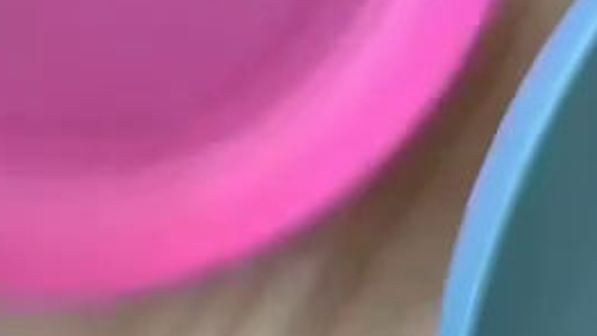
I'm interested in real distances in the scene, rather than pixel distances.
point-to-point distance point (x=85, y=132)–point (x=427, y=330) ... 4 inches.
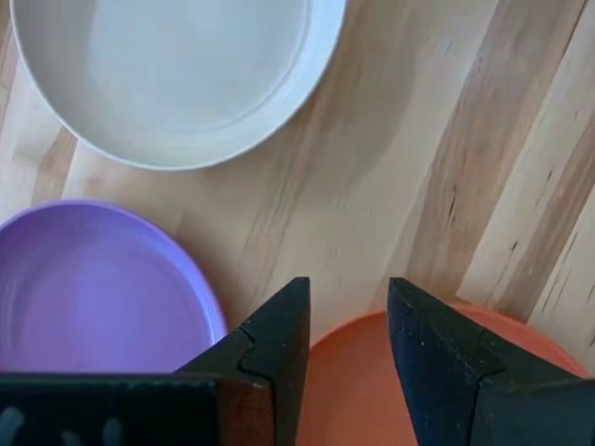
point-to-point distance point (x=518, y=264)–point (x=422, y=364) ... 7 inches.
